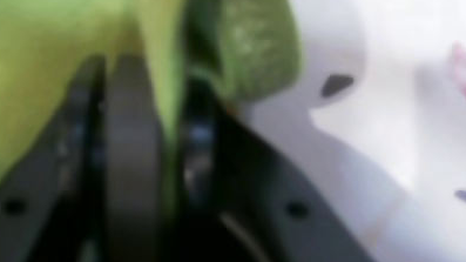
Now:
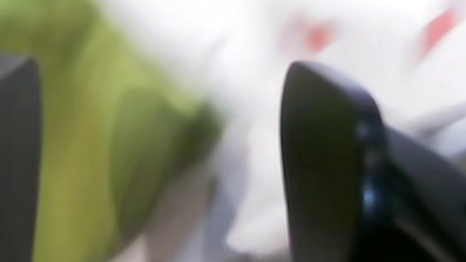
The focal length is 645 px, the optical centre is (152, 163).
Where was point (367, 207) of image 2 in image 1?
on the gripper
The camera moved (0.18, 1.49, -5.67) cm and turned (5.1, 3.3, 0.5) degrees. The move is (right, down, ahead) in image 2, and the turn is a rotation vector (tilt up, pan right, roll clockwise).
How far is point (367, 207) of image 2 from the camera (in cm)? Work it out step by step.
Match in image 1: it moves with the camera, so can't triangulate
Estimated depth ≈ 7.9 cm
